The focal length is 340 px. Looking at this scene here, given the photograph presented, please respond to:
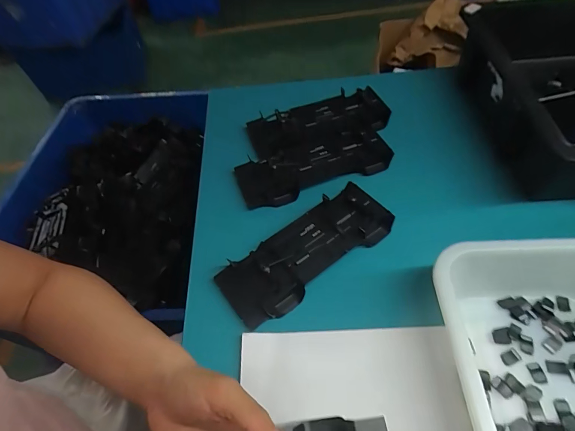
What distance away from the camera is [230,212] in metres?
0.419

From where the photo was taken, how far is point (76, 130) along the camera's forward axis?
886 mm

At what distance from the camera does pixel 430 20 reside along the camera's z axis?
851mm

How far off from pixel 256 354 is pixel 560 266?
0.283 metres

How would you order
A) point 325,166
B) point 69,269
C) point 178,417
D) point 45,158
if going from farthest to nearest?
point 45,158 > point 325,166 > point 69,269 > point 178,417

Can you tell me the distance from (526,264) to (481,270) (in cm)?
3.7

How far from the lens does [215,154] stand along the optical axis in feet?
1.546

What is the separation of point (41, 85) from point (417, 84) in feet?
7.251

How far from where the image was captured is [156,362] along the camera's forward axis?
27.6cm

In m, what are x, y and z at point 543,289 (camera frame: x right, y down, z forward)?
(0.246, 0.072, 0.330)

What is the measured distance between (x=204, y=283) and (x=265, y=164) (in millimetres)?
168

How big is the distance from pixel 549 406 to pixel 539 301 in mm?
94

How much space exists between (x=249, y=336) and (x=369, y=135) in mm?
292

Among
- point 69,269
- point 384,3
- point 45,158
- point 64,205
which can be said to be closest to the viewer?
point 69,269

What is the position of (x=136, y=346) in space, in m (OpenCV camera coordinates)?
(-0.129, 0.112, 0.292)

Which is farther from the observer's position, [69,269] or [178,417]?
[69,269]

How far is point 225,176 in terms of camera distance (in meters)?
0.454

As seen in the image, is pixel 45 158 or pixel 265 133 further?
pixel 45 158

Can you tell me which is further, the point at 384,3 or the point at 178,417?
the point at 384,3

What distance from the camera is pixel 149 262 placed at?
574 mm

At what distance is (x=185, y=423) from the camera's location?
25.2 centimetres

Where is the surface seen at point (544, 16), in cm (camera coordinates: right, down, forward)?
(36.9, -28.5, 49.0)

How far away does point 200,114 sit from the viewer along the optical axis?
32.71 inches
